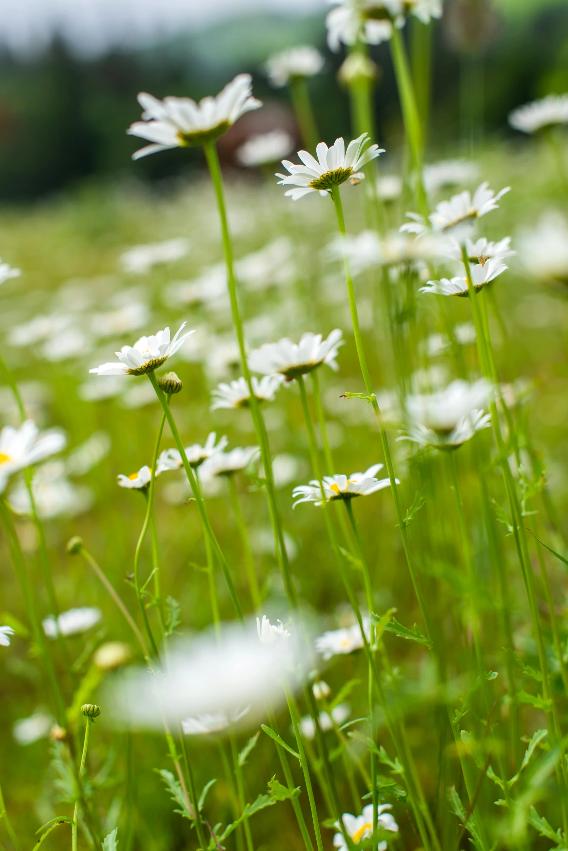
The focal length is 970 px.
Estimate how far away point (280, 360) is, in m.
0.40
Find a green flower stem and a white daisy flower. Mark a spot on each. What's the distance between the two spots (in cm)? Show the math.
Green flower stem: pixel (247, 377), depth ≈ 35.8 cm
White daisy flower: pixel (191, 116), depth ≈ 35.8 cm
Gap in the image plane ≈ 9.8 cm
Depth gap = 35.8 − 35.8 = 0.0 cm
Total distance = √(gap in the image plane² + depth gap²) = √(9.8² + 0.0²) = 9.8 cm
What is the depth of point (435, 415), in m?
0.34
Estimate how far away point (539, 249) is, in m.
0.31
